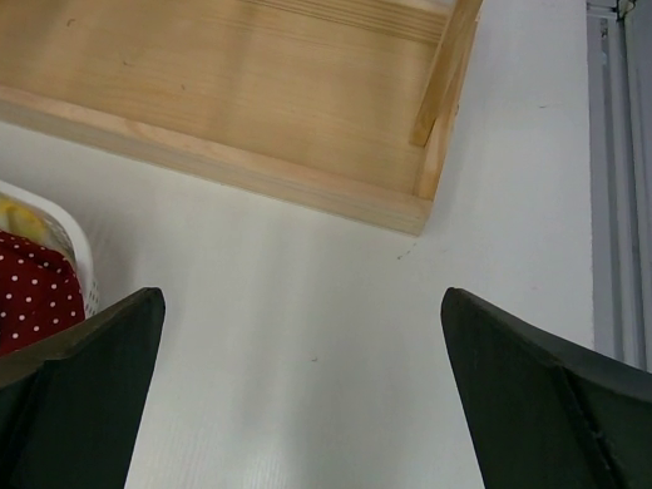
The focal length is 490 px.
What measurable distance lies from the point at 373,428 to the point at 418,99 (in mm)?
325

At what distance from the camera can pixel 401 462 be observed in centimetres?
40.3

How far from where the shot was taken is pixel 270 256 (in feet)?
1.499

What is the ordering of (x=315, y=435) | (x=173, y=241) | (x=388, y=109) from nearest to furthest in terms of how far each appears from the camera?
(x=315, y=435), (x=173, y=241), (x=388, y=109)

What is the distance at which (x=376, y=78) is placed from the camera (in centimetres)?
51.9

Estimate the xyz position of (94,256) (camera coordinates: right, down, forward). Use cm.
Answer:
(-21.7, 1.1, 45.2)

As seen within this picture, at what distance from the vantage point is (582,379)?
80 mm

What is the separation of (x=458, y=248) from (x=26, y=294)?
14.00 inches

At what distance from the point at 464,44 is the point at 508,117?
0.576ft

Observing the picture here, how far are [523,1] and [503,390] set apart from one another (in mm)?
586

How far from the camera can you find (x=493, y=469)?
0.113 m

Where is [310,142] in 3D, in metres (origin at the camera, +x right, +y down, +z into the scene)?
(-0.016, -0.103, 0.493)

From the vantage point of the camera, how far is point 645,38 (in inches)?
22.71

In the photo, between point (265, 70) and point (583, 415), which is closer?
point (583, 415)

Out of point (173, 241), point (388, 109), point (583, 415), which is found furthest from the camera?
point (388, 109)

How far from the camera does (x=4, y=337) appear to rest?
0.307 metres

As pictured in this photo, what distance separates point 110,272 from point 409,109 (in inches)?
13.21

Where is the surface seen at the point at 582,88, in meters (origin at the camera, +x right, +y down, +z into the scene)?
(0.274, -0.167, 0.528)

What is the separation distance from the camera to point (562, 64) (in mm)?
538

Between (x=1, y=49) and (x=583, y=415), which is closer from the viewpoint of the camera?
(x=583, y=415)

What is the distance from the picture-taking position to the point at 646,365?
1.518 ft

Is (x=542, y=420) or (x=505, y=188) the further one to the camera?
(x=505, y=188)

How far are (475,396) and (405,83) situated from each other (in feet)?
1.471
